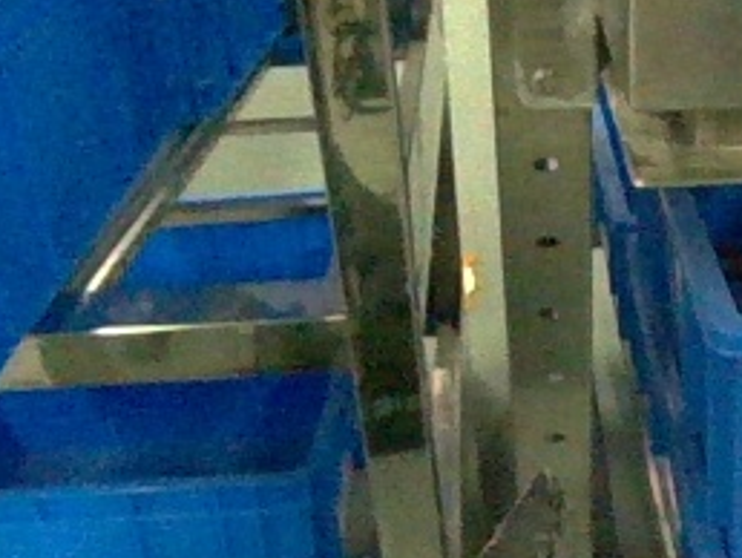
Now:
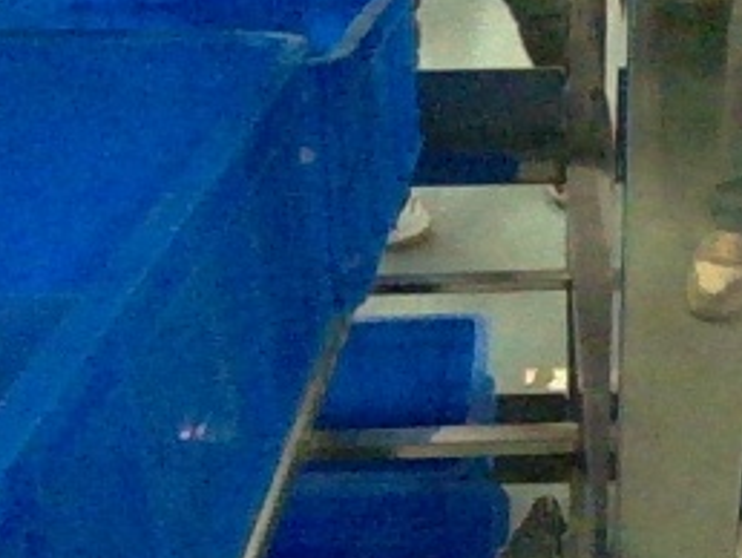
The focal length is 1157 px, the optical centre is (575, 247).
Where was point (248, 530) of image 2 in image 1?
[109, 231]
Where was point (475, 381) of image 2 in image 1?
hidden
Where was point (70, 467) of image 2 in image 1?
out of view
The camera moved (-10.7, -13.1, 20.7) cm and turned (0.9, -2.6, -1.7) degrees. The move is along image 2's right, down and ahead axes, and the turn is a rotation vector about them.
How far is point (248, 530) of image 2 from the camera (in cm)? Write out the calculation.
Same point in image 1: (109, 231)
Lens distortion: small
With the camera's turn undone = (109, 231) rotated by (-0.9, 2.6, 1.7) degrees = (169, 236)
Shift in y = 236 - 530 = -294 px
Pixels from centre = 236 - 247 = -11 px
Depth = (focal length * move down - pixels from centre * move ahead) / shift = (1157 * (-13.1) - (-11) * 20.7) / (-294) = (-15156.7 - (-227.7)) / (-294) = -14929 / (-294) = 50.8 cm
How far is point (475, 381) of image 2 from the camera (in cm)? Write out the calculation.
Same point in image 1: hidden, so can't triangulate
Depth ~ 113.1 cm
